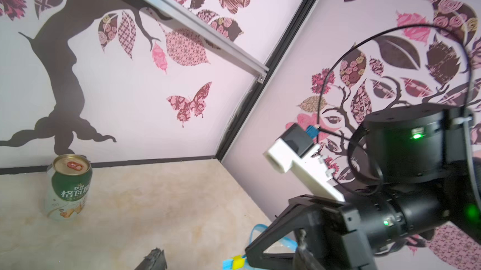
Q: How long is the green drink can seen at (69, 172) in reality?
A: 12 centimeters.
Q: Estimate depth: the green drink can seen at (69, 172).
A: 33 centimeters.
